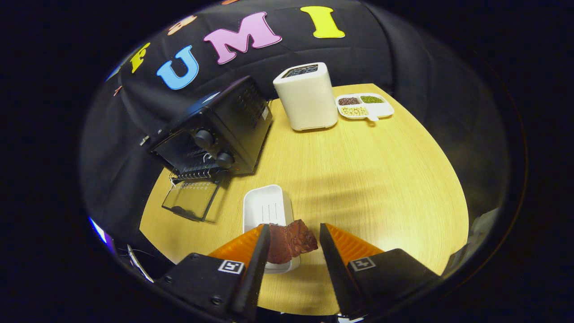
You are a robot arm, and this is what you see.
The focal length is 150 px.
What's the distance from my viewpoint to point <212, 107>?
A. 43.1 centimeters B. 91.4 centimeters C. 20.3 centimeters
C. 20.3 centimeters
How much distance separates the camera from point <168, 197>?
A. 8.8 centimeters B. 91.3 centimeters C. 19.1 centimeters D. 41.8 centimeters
D. 41.8 centimeters
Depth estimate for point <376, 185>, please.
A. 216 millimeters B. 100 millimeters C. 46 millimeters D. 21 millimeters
A. 216 millimeters
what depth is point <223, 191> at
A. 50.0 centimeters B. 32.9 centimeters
B. 32.9 centimeters
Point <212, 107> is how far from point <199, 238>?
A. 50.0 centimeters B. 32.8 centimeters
B. 32.8 centimeters
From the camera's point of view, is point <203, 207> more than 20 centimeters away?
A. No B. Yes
B. Yes
